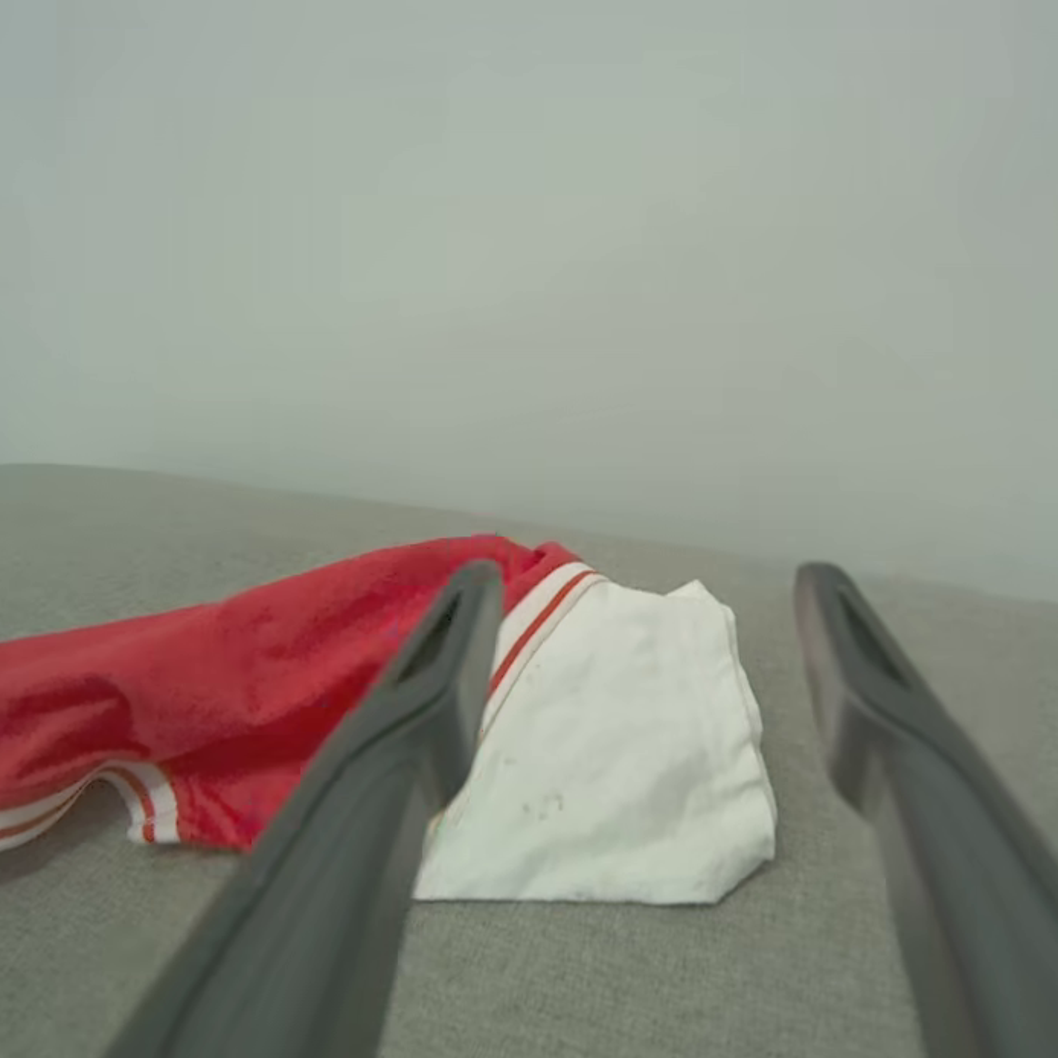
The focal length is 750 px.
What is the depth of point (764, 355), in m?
0.57
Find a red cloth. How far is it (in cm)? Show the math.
Position in the image: (185, 703)
Opposite edges: (103, 625), (155, 840)
Span in the image = sqrt((155 - 103)^2 + (840 - 625)^2) = 221 px
Actual span: about 7.8 cm
Depth = focal length * actual span / span in the image = 750 * 7.8 / 221 = 26.5 cm
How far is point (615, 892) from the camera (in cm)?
23.7
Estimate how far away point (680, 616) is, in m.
0.29
